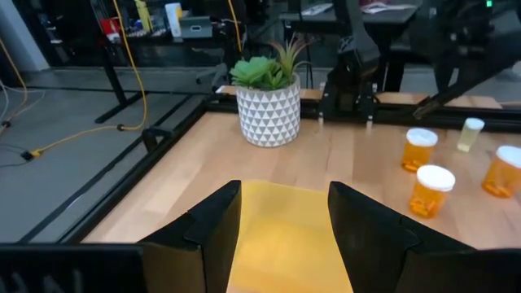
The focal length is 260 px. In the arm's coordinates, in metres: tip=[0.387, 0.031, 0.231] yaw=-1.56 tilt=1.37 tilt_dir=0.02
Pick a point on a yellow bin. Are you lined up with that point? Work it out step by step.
Yellow bin: at (280, 236)
Where the gripper would land if lowered straight down: below the image
Offset right in the image ≈ 0.002 m
Offset up in the image ≈ 0.168 m
Image right, in the arm's axes = (cos(yaw), sin(yaw)) = (cos(-1.56), sin(-1.56)) = (0.011, -1.000)
Image up, in the arm's axes = (-sin(yaw), cos(yaw)) = (1.000, 0.011)
Move = offset right × image right + offset up × image up = 0.002 × (0.011, -1.000) + 0.168 × (1.000, 0.011) = (0.168, 0.000) m
Target = tip + move = (0.387, 0.031) + (0.168, 0.000) = (0.555, 0.031) m
Length of the move = √(0.168² + 0.000²) = 0.168 m
Lined up (within 0.02 m)? 0.168 ≥ 0.02, so no
